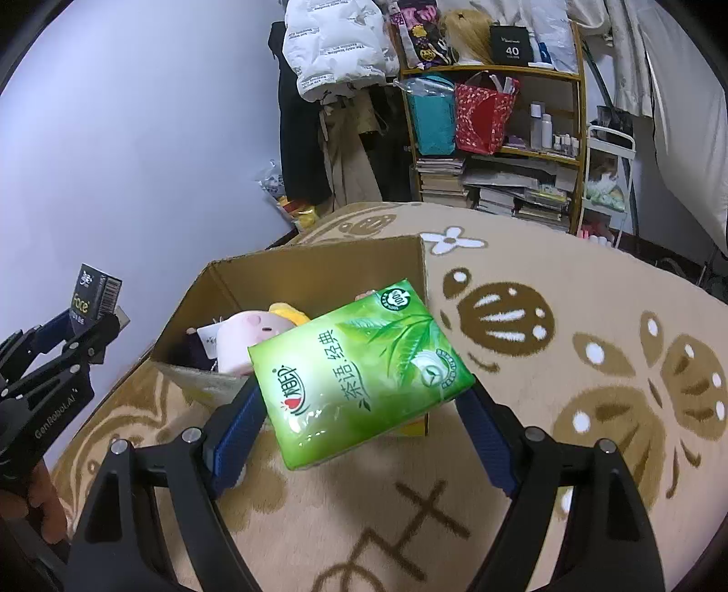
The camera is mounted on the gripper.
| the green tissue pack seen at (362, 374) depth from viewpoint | 4 inches |
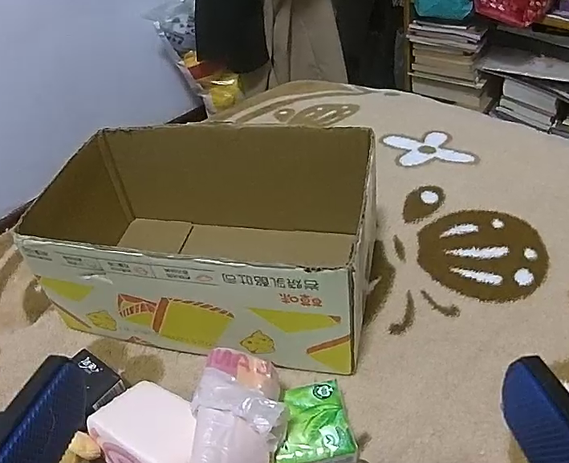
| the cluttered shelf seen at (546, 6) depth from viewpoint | 36 inches |
